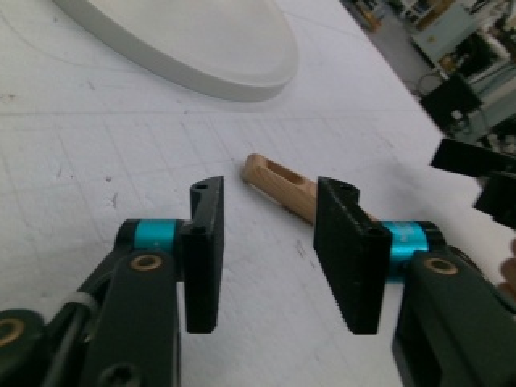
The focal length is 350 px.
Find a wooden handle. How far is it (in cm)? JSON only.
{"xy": [286, 186], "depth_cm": 17.3}
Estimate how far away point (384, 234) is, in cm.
7.4
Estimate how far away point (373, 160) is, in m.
0.283
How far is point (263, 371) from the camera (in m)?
0.127
